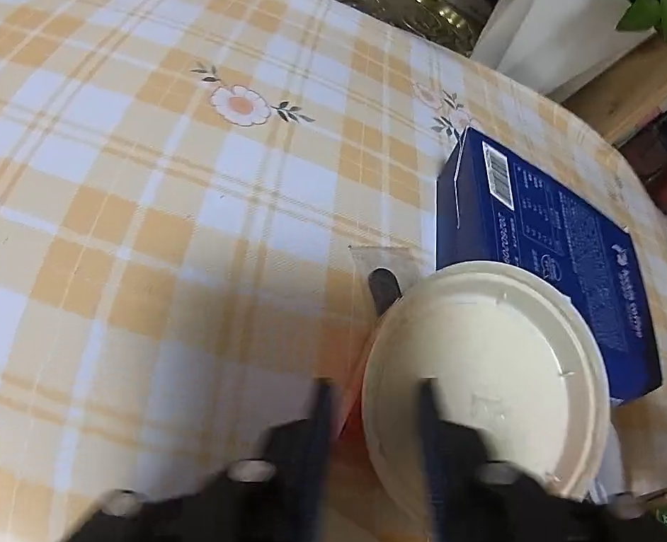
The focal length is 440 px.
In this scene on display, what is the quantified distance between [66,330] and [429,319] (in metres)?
0.118

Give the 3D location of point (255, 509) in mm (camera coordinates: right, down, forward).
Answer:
(-16, 46, 74)

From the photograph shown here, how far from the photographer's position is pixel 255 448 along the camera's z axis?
13.1cm

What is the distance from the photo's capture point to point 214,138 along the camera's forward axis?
0.184 metres

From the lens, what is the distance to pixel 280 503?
0.247 ft

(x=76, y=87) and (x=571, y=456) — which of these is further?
(x=76, y=87)

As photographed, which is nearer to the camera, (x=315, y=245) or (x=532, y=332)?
(x=532, y=332)

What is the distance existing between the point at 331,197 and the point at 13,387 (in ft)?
0.502

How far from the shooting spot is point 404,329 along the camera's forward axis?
0.451 feet

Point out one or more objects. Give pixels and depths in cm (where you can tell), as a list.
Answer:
- clear sleeve (383,282)
- cream lid (482,388): 13.6 cm
- checked tablecloth (93,197): 14.5 cm
- blue coffee box (546,261): 18.8 cm

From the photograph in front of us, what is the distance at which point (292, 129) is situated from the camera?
0.210 m

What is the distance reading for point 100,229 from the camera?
0.462 ft

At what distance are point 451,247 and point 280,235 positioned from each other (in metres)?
0.080

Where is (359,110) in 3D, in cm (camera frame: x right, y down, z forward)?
(1.4, -9.5, 24.5)

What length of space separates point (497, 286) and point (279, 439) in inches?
3.50

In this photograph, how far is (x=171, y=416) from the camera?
0.405 feet

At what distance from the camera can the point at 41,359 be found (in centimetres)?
11.1

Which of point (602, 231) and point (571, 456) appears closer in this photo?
point (571, 456)
